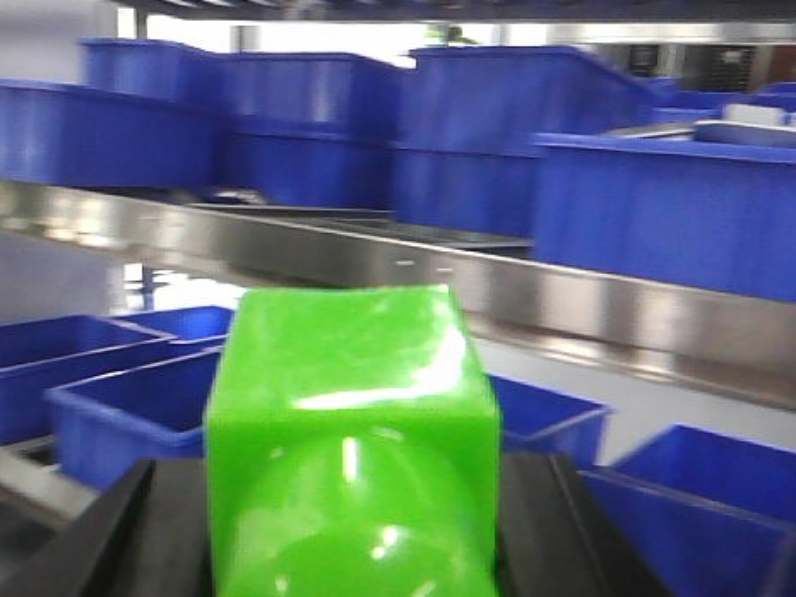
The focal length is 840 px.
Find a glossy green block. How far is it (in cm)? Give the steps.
Pixel: (353, 479)
Edges: (208, 508), (499, 501)
Apparent size = √((499 − 208)² + (508 − 501)²) = 291 px
Physical size ≈ 3.2 cm
Distance from the camera = focal length × physical size / apparent size = 840 × 3.2 / 291 = 9.2 cm
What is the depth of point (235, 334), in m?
0.111
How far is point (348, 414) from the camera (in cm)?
9.2
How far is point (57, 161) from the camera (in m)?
1.615
